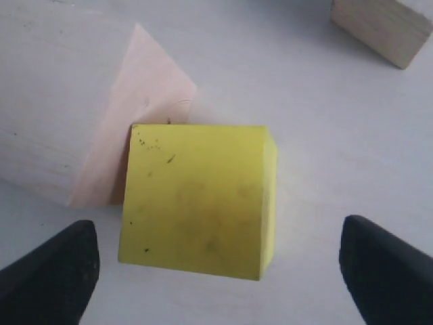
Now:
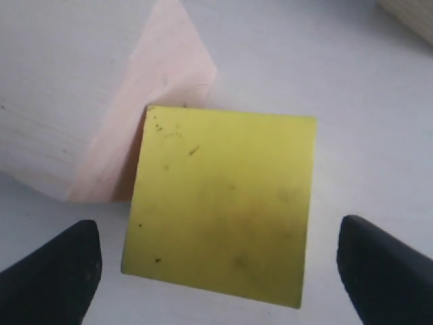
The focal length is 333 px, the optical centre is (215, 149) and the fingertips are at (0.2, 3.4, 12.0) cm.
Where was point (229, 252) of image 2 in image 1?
[201, 239]
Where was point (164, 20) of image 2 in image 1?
[140, 54]
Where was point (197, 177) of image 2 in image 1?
[174, 180]
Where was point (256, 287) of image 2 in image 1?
[223, 266]
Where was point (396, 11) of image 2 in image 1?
[346, 27]
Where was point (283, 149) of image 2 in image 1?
[240, 153]
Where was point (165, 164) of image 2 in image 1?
[148, 172]
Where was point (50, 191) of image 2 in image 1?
[56, 199]
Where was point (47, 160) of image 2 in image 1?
[52, 175]
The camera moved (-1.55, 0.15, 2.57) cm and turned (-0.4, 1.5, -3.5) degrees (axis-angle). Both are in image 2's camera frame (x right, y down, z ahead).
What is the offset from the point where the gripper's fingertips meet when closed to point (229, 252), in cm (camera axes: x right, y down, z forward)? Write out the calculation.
Match in image 1: (201, 239)
Lens distortion: small
With the camera's turn undone = (201, 239) rotated by (0.4, -1.5, 3.5) degrees = (187, 235)
Parallax in x = 187 − 229 = -42 px
Pixels from centre = 187 − 215 = -28 px
Depth = (focal length × move right − pixels from centre × move ahead) / parallax = (333 × (-1.55) − (-28) × 2.57) / (-42) = (-516.15 − (-71.96)) / (-42) = -444.19 / (-42) = 10.6 cm
Right of the camera = (x − centre x) × depth / focal length = (229 − 215) × 10.6 / 333 = 0.4 cm
Down from the camera = (y − centre y) × depth / focal length = (252 − 149) × 10.6 / 333 = 3.3 cm
From the fingertips = (right, down, depth) − fingertips = (0.4, 3.3, 10.6) − (0.2, 3.4, 12.0) = (0.2, -0.1, -1.4) cm
Between the fingers? yes
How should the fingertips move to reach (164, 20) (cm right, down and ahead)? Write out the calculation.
Match in image 1: (140, 54)
Lens distortion: small
With the camera's turn undone = (140, 54) rotated by (0.4, -1.5, 3.5) degrees = (137, 46)
Parallax in x = 137 − 164 = -27 px
Pixels from centre = 137 − 215 = -78 px
Depth = (focal length × move right − pixels from centre × move ahead) / parallax = (333 × (-1.55) − (-78) × 2.57) / (-27) = (-516.15 − (-200.46)) / (-27) = -315.69 / (-27) = 11.7 cm
Right of the camera = (x − centre x) × depth / focal length = (164 − 215) × 11.7 / 333 = -1.8 cm
Down from the camera = (y − centre y) × depth / focal length = (20 − 149) × 11.7 / 333 = -4.5 cm
From the fingertips = (right, down, depth) − fingertips = (-1.8, -4.5, 11.7) − (0.2, 3.4, 12.0) = (-2.0, -7.9, -0.3) cm
Between the fingers? no
